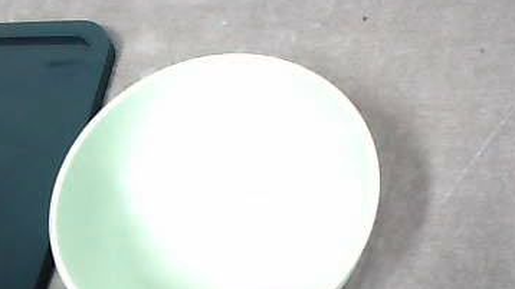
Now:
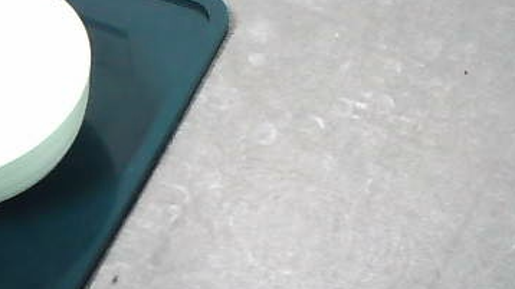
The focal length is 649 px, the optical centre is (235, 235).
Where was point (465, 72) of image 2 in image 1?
[364, 18]
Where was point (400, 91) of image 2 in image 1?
[299, 61]
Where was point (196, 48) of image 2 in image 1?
[84, 84]
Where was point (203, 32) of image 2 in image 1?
[88, 65]
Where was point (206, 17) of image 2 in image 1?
[88, 49]
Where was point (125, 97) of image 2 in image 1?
[26, 157]
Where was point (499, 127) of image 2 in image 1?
[411, 67]
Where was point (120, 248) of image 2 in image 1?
out of view
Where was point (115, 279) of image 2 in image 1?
out of view
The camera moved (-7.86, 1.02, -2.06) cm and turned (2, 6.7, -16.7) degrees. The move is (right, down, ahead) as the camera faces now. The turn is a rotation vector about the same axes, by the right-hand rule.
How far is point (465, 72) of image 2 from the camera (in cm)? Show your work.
Same point in image 1: (364, 18)
Lens distortion: small
With the camera's turn undone = (364, 18) rotated by (-2, -6.7, 16.7) degrees = (338, 81)
Parallax in x = 338 - 465 = -127 px
Pixels from centre = 338 - 235 = 103 px
Depth = (focal length · move right - pixels from centre · move ahead) / parallax = (649 · (-7.86) - 103 · (-2.06)) / (-127) = (-5101.14 - (-212.18)) / (-127) = -4888.96 / (-127) = 38.5 cm
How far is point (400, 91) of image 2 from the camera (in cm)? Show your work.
Same point in image 1: (299, 61)
Lens distortion: small
With the camera's turn undone = (299, 61) rotated by (-2, -6.7, 16.7) degrees = (267, 101)
Parallax in x = 267 - 400 = -133 px
Pixels from centre = 267 - 235 = 32 px
Depth = (focal length · move right - pixels from centre · move ahead) / parallax = (649 · (-7.86) - 32 · (-2.06)) / (-133) = (-5101.14 - (-65.92)) / (-133) = -5035.22 / (-133) = 37.9 cm
